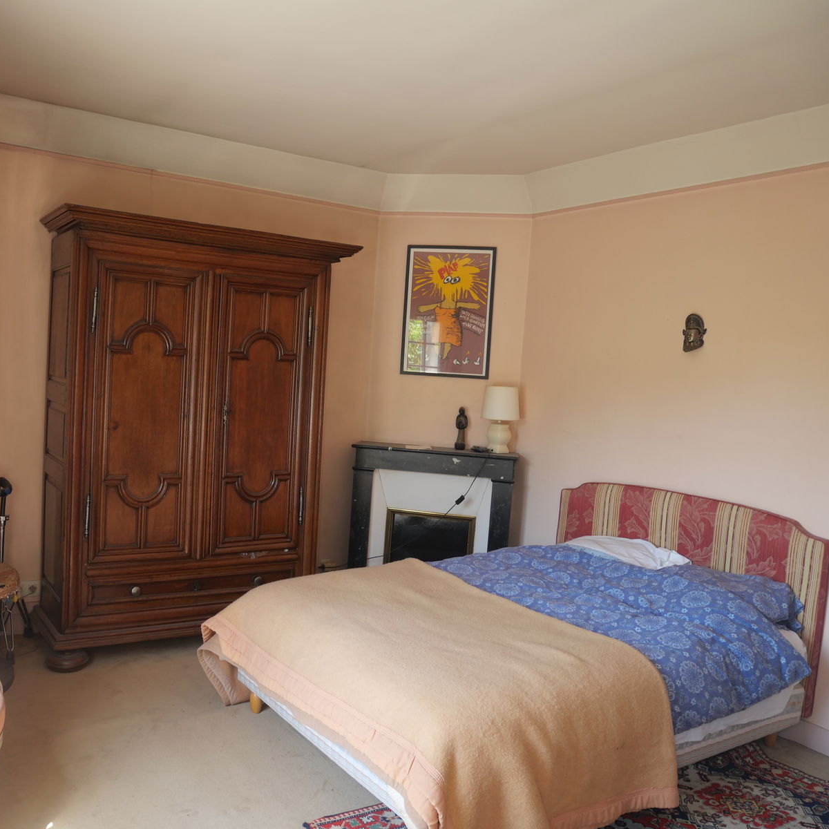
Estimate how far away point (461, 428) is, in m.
4.707
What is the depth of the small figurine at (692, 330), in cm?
378.5
